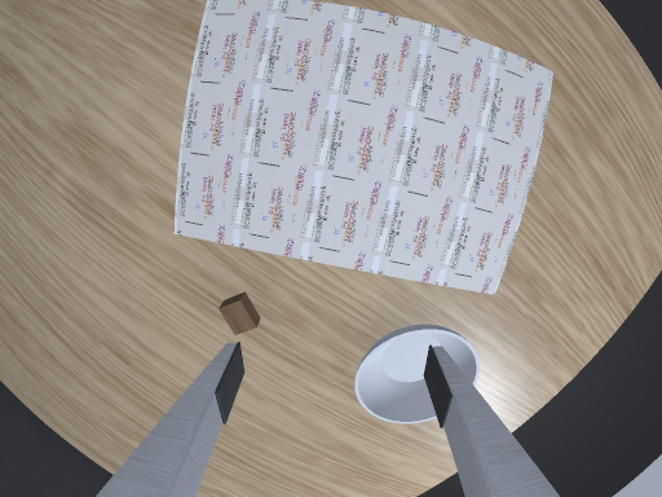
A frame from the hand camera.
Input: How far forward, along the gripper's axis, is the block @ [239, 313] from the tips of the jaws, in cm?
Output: About 13.3 cm along the axis.
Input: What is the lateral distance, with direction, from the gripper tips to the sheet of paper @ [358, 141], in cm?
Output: 1.7 cm right, more or less.
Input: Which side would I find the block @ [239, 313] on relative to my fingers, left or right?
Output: Pretty sure it's left.
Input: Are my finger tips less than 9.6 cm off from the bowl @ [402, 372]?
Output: no
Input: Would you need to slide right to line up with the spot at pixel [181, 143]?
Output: no
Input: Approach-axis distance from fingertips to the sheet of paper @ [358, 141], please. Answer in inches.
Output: Around 5.7 in to go.
